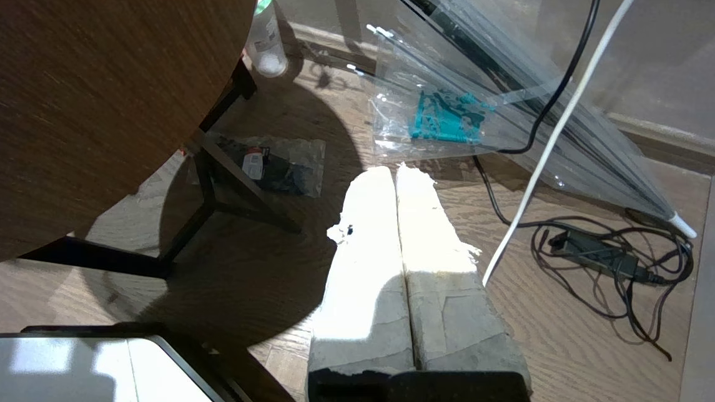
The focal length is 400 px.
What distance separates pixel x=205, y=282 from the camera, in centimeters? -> Approx. 66.8cm
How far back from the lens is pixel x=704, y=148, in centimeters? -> Approx. 62.8cm
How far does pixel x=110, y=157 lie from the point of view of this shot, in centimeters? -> Approx. 21.0cm
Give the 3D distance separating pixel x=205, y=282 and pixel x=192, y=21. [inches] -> Approx. 21.6in
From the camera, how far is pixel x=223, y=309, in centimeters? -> Approx. 65.7cm
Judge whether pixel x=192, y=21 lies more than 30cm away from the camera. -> No
